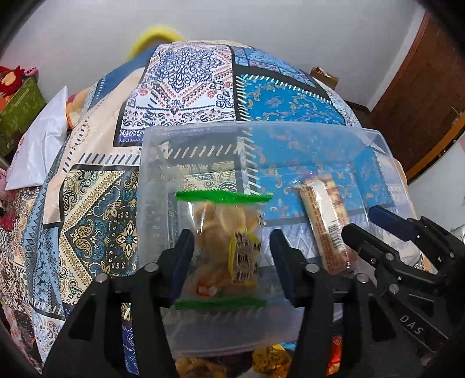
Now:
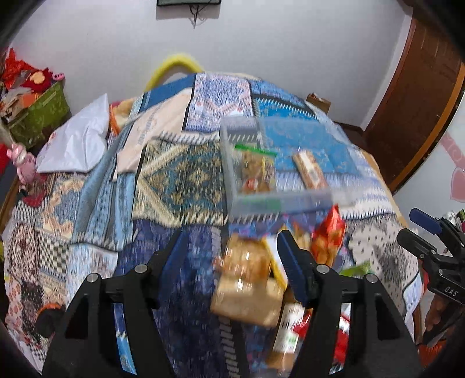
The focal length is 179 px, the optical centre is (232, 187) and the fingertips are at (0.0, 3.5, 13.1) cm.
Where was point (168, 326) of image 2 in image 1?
out of view
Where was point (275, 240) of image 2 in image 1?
out of view
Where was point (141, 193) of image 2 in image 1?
[63, 265]
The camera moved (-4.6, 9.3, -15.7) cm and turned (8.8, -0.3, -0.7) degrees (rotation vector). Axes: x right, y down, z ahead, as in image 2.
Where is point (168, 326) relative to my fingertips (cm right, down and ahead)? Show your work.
Match in image 1: out of view, so can't triangulate
Depth ≈ 14.6 cm
Right of the camera ≈ -7.2 cm
Down from the camera ≈ 15.5 cm
From the fingertips = (right, down, depth) − fingertips = (-7.2, 15.5, 14.6) − (0.0, 3.5, 13.1) = (-7.2, 12.0, 1.5) cm
Between the fingers? no
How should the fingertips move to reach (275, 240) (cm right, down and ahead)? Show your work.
Match in image 1: out of view, so can't triangulate
Depth ≈ 20.3 cm
Right of the camera ≈ 5.1 cm
Down from the camera ≈ 6.2 cm
From the fingertips = (right, down, depth) − fingertips = (5.1, 6.2, 20.3) − (0.0, 3.5, 13.1) = (5.1, 2.7, 7.2) cm
Between the fingers? no
